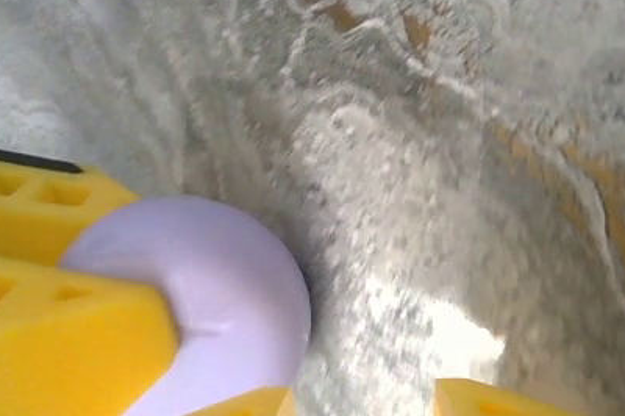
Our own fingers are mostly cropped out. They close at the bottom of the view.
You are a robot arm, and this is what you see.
In a straight line, how far is the purple disc near [221, 288] from the fingertips? Tell me briefly.
Answer: 3.3 centimetres away.
